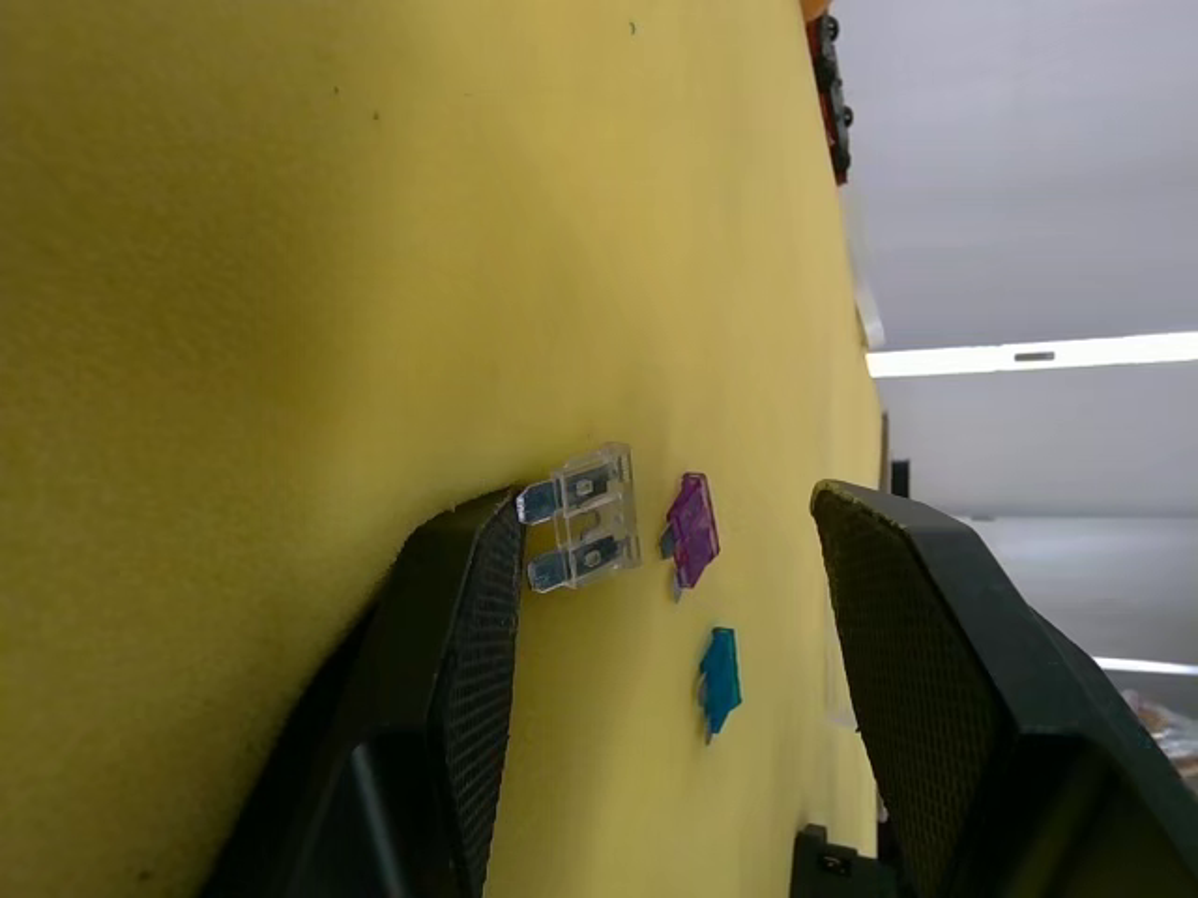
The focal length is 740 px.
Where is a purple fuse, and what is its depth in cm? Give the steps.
Position in the image: (689, 528)
Edge pixels: (683, 474), (694, 586)
Apparent size = sqrt((694 - 683)**2 + (586 - 474)**2) = 113 px
Actual size ~ 2.3 cm
Distance from the camera = focal length * actual size / apparent size = 740 * 2.3 / 113 = 15.1 cm
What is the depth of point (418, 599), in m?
0.065
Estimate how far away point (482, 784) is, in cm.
6.9
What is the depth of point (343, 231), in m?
0.070
